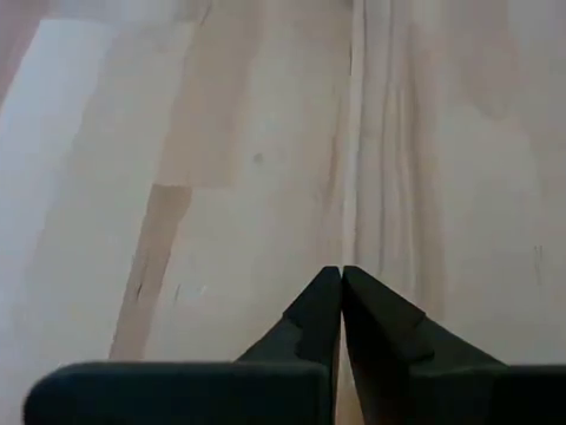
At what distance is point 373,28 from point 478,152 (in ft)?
0.312

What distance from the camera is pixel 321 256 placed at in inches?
6.70

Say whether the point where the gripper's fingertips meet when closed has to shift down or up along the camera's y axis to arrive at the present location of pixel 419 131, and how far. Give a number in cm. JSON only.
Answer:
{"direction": "up", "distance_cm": 6.2}

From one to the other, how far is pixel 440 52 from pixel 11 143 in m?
0.234

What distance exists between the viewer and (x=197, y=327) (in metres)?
0.162

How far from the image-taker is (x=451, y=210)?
174 millimetres

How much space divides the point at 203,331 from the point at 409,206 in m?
0.108

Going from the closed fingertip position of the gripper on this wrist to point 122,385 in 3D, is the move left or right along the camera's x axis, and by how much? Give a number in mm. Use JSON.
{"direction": "left", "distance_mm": 32}

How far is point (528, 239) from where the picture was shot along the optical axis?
0.166 m

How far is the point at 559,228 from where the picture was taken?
16.7 cm

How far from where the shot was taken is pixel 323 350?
62mm

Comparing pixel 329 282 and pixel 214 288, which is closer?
pixel 329 282

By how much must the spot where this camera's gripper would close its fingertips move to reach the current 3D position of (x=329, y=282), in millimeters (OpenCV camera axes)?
(-6, -3, -17)

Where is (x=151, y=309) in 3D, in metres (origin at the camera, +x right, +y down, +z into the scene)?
(-0.056, 0.042, 0.166)

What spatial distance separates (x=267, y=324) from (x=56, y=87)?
0.566 feet

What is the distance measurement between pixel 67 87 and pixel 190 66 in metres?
0.067

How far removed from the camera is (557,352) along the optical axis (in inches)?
5.83

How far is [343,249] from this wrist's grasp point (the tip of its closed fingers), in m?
0.063

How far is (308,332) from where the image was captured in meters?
0.067

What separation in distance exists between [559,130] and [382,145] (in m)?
0.092

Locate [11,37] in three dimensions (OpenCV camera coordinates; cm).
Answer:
(-15.8, -10.2, 23.1)

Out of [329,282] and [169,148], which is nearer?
[329,282]

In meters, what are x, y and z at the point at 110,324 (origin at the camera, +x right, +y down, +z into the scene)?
(-0.073, 0.047, 0.165)

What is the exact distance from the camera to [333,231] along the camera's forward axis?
17.4 cm
